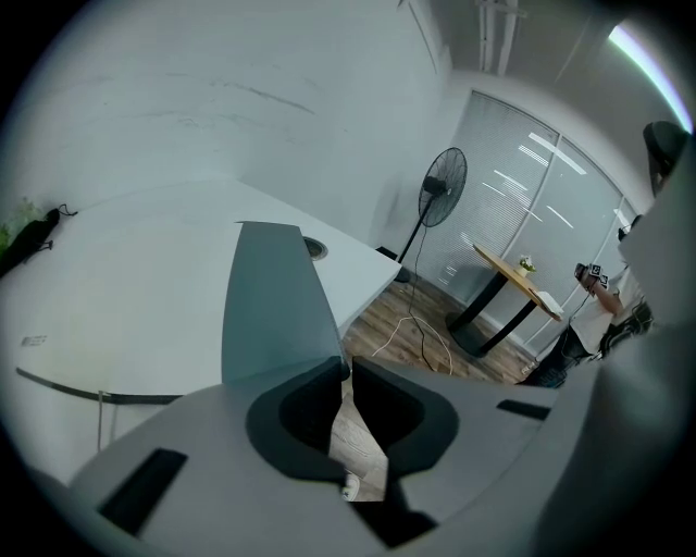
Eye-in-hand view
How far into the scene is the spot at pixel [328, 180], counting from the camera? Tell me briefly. About 0.798 metres.
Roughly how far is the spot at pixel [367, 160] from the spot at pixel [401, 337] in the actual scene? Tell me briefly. About 1.274 metres apart.
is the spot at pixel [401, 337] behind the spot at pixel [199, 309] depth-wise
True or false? true
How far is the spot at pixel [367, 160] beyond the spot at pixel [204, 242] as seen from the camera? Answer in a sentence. My estimate is 0.773 metres.
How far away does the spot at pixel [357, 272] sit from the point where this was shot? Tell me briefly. Depth: 0.206 metres.
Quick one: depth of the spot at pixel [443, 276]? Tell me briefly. Roughly 1.920 metres.
